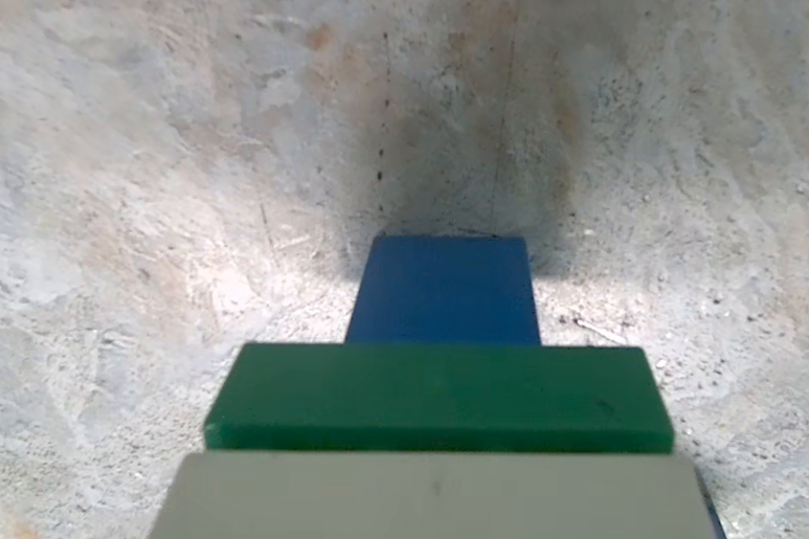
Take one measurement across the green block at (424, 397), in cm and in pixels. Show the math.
Actual span ≈ 6.2 cm
Edges: (218, 395), (661, 400)
Span in the image = √((661 - 218)² + (400 - 395)²) = 443 px
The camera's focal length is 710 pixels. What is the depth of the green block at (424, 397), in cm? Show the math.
Distance from the camera = focal length × actual span / span in the image = 710 × 6.2 / 443 = 9.9 cm
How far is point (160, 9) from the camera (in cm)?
13.2
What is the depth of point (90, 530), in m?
0.178
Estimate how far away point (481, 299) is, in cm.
12.8
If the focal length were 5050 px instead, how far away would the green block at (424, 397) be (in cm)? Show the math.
Distance from the camera = focal length × actual span / span in the image = 5050 × 6.2 / 443 = 70.7 cm
